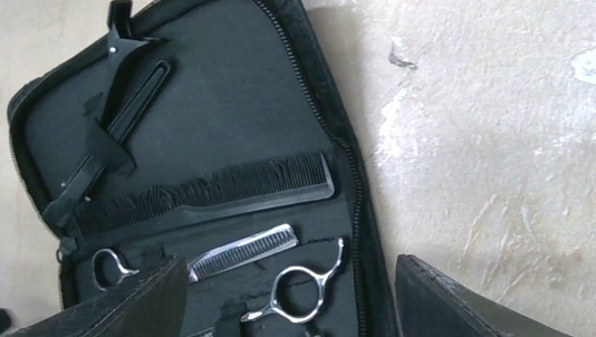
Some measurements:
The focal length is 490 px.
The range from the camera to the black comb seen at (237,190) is 9 inches.
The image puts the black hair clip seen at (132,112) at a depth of 10 inches.
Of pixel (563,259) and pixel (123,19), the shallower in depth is pixel (563,259).
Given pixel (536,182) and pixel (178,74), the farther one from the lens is pixel (178,74).
